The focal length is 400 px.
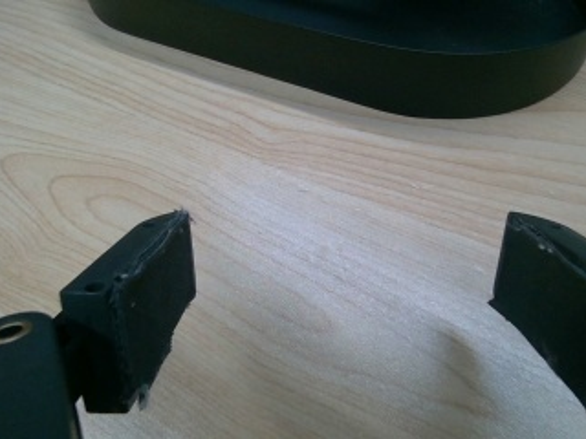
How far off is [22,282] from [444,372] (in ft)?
0.445

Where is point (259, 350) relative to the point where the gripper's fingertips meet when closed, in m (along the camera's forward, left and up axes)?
(0.003, 0.024, -0.031)

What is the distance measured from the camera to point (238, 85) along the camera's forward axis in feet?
0.614

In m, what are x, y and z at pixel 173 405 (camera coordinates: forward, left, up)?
(0.109, 0.032, -0.050)

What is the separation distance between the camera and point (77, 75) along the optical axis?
7.98 inches

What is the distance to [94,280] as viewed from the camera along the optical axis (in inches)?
2.62

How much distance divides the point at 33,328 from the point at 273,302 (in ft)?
0.230

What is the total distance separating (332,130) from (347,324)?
8.3 cm

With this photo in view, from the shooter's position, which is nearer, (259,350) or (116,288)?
(116,288)

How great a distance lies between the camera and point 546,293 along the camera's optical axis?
0.076 metres

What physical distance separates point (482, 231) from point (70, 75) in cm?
20.4

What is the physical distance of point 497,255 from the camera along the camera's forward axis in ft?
0.409

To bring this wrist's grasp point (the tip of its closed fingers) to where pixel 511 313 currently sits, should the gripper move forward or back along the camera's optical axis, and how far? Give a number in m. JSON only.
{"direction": "back", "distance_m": 0.019}

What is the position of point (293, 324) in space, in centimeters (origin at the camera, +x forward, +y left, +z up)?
(11.8, 0.0, -3.1)

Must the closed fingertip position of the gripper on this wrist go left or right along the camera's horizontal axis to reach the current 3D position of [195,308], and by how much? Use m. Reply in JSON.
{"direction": "left", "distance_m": 0.044}

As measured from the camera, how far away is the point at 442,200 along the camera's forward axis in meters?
0.139

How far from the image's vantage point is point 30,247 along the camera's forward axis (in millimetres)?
144

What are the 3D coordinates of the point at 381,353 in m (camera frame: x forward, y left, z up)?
(0.111, -0.025, -0.038)

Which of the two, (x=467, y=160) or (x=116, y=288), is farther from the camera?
(x=467, y=160)

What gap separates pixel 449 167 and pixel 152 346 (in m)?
0.119

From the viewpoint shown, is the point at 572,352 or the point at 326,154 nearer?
the point at 572,352

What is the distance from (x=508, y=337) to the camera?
109mm

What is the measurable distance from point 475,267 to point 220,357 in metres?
0.082

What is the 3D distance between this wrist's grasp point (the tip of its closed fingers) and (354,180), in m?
0.043

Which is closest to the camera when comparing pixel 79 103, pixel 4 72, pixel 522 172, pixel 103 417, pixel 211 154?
pixel 103 417

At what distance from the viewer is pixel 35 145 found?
175 mm

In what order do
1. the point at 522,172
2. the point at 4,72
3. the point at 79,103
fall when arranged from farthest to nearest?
the point at 4,72, the point at 79,103, the point at 522,172
